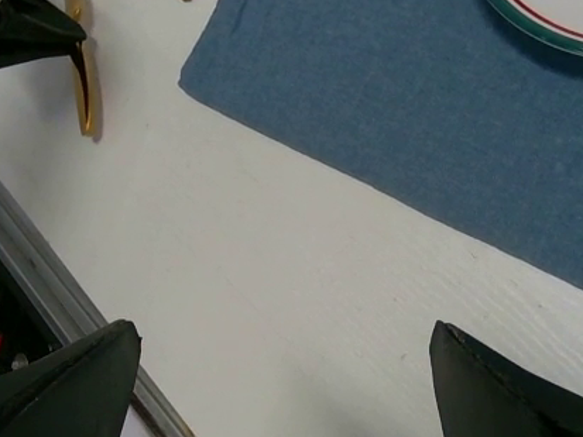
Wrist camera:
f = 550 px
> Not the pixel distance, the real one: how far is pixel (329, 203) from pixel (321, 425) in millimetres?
126 millimeters
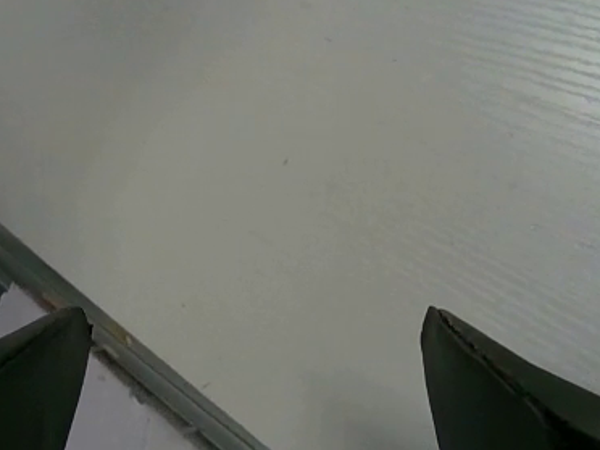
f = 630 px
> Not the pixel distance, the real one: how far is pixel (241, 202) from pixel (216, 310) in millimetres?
60 millimeters
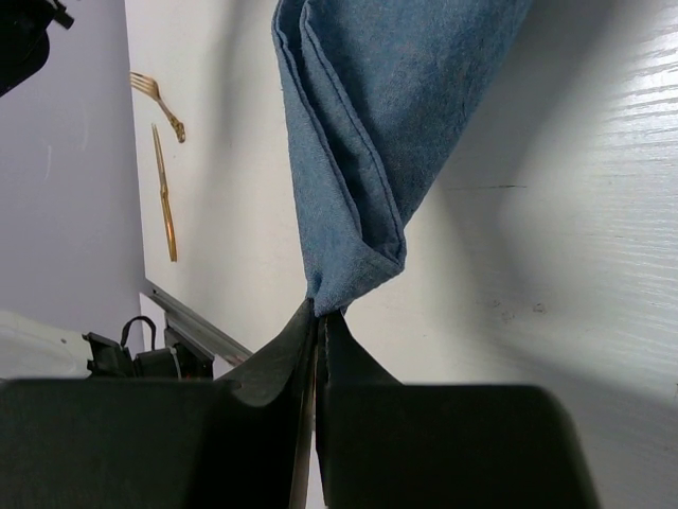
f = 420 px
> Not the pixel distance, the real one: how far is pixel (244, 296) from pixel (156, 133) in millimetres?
363 millimeters
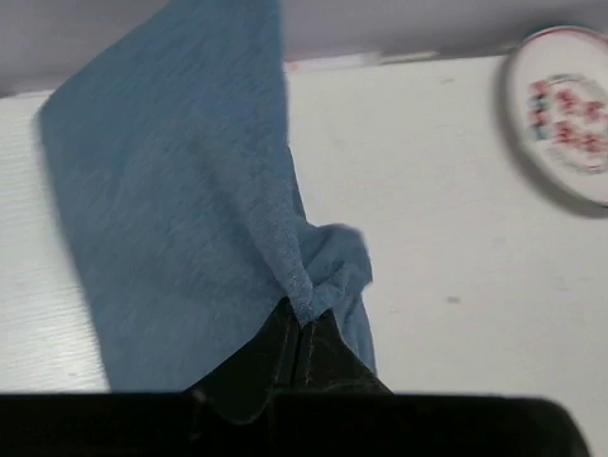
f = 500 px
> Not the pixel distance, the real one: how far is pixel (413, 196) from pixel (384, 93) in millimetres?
93 millimeters
